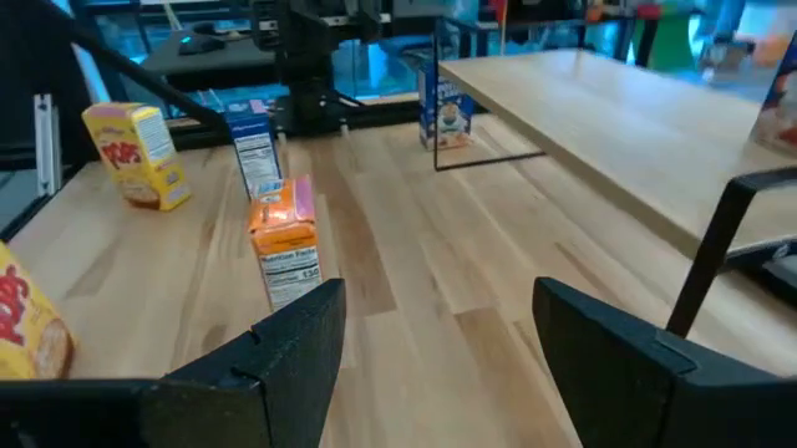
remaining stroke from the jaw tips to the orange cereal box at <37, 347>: 0.13 m
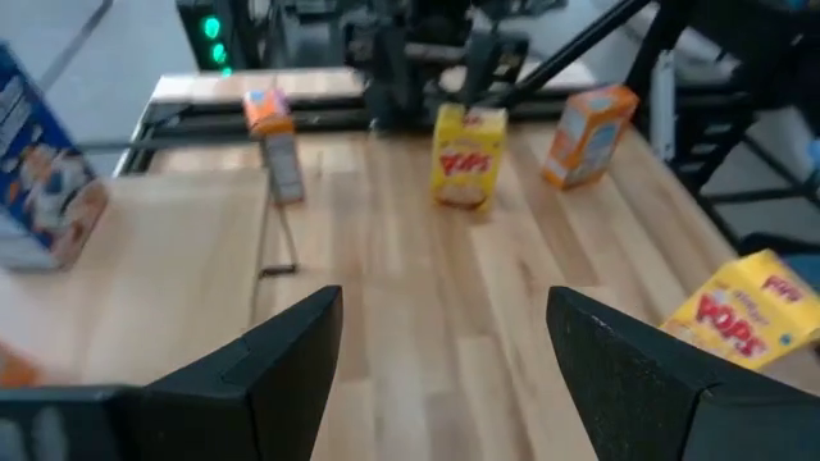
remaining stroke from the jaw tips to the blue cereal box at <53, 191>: 0.16 m
